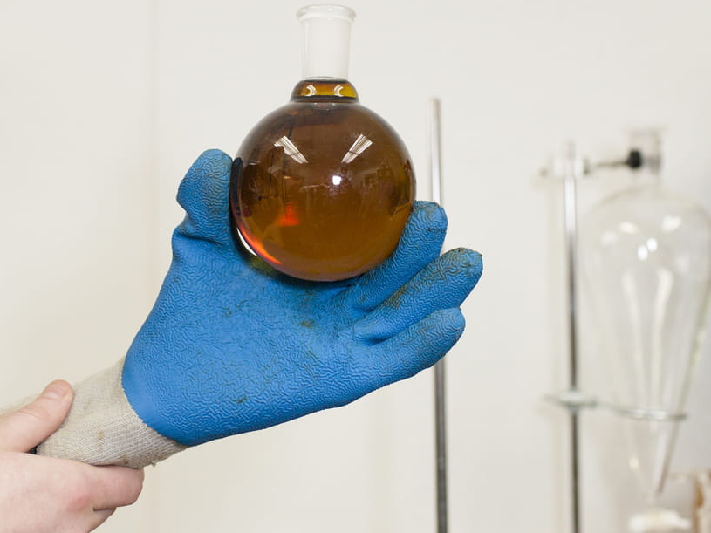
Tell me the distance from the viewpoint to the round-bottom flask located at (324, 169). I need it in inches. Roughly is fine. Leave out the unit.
33
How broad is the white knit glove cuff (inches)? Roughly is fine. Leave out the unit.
3
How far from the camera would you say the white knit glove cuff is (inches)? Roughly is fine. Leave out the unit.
37
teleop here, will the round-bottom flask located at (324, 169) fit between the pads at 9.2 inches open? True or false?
true
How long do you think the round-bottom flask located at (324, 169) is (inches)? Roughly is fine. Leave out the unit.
6
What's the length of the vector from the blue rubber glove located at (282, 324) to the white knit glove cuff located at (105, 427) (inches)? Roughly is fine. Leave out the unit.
5
